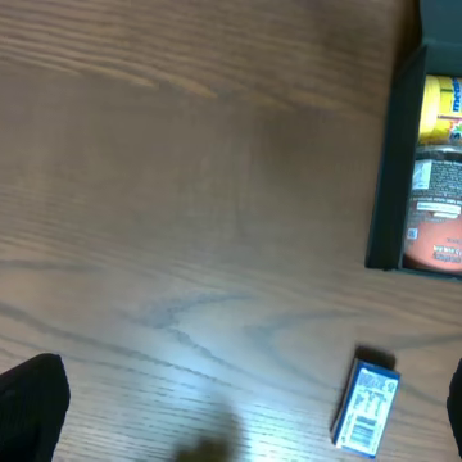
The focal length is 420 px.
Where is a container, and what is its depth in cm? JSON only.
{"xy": [447, 181], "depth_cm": 32.3}
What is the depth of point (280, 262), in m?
0.391
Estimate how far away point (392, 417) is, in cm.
38.2
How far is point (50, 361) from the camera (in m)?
0.092
